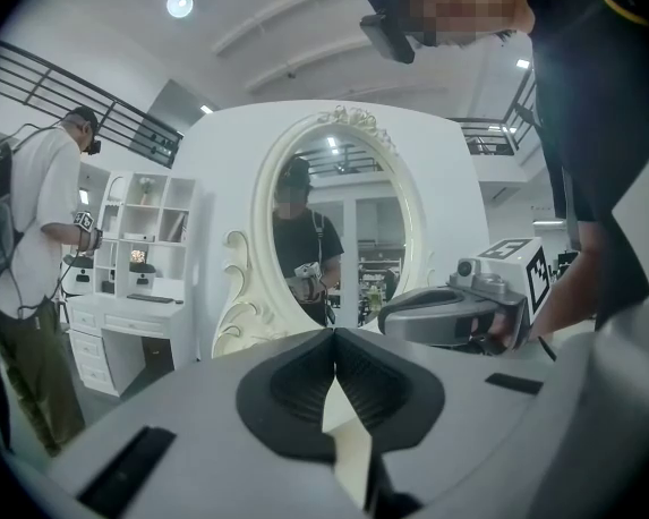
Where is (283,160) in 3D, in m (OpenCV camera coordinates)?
(-0.090, -0.215, 0.332)

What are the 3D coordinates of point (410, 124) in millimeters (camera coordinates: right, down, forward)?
(577, -901, 871)

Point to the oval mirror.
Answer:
[338, 221]

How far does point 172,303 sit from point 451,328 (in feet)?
5.949

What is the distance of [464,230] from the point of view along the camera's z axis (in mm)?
729

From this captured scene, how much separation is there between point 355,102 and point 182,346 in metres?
2.411

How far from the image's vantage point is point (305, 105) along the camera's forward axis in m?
1.245

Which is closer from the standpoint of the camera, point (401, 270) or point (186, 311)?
point (401, 270)

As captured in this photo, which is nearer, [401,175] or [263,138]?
[401,175]

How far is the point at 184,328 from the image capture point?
114.8 cm

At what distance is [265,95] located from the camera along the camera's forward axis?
3.279 m

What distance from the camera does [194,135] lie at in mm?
2163

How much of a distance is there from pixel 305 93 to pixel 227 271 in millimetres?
5569

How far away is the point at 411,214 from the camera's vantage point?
542mm

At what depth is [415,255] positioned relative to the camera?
52.7cm

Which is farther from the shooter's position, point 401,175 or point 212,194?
point 212,194

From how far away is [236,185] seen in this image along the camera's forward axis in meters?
1.443

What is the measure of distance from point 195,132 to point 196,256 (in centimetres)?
258.9
